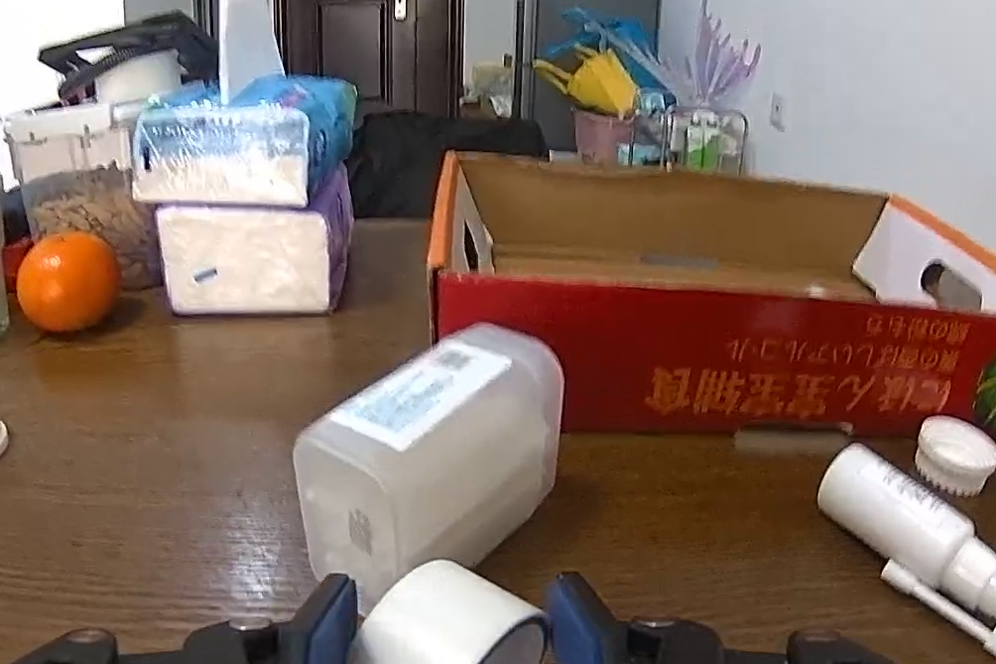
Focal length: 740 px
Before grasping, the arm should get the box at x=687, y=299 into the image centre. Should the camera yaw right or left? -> right
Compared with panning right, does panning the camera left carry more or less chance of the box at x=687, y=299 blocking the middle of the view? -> less
